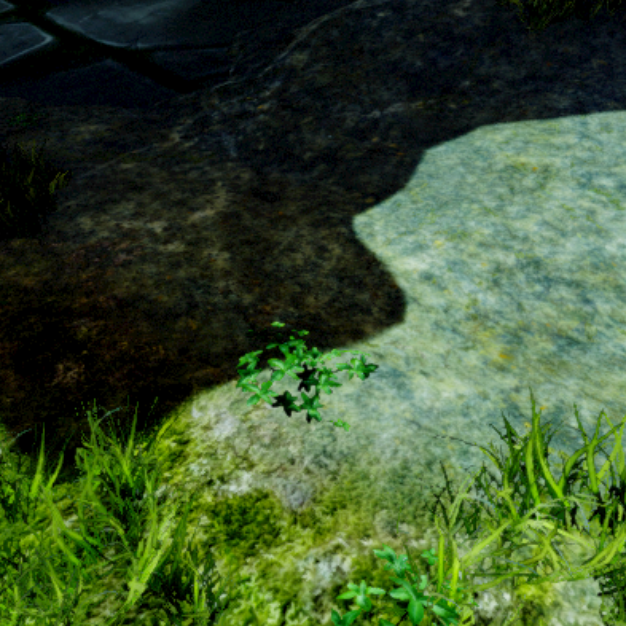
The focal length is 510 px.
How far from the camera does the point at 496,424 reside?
229 cm

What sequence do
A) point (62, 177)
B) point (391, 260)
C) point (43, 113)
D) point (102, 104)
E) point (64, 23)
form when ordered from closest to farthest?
1. point (391, 260)
2. point (62, 177)
3. point (43, 113)
4. point (102, 104)
5. point (64, 23)

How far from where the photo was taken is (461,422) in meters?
2.27

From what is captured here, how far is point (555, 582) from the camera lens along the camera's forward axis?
1.76m

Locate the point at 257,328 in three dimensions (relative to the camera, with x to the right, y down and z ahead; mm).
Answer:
(-295, 73, 2625)

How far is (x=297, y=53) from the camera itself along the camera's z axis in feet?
17.4

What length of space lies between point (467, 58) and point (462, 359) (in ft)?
11.3

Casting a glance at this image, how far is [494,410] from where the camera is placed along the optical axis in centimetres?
235

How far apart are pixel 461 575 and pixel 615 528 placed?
0.54 metres

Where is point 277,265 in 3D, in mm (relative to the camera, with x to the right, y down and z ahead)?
(-221, -299, 3081)

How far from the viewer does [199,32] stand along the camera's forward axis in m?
6.84

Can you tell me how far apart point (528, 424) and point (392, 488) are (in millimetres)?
697

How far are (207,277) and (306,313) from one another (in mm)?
635

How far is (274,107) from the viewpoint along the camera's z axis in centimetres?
481

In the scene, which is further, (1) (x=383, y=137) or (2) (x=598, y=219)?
(1) (x=383, y=137)

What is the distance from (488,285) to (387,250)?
58cm

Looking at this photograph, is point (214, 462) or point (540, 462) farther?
point (214, 462)

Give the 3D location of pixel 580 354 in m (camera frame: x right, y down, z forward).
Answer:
(1.26, 0.18, 2.70)

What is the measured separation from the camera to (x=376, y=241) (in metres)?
3.24

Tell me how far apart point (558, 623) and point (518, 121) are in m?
3.65

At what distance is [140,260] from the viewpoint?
3032 millimetres

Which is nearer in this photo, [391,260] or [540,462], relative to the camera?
[540,462]

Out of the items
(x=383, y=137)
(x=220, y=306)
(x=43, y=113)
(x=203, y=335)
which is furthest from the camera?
(x=43, y=113)
